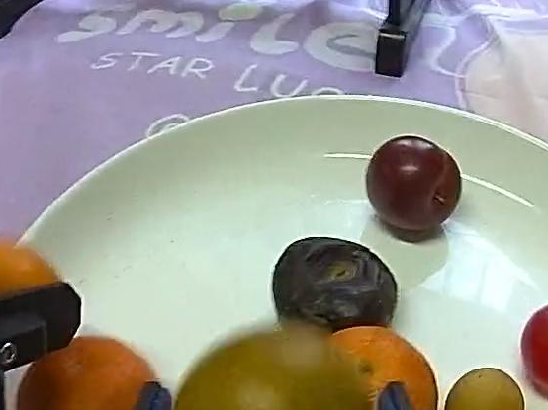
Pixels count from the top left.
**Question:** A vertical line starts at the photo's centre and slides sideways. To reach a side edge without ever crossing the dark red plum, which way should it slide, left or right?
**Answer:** left

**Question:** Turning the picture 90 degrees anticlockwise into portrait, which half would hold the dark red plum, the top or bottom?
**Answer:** top

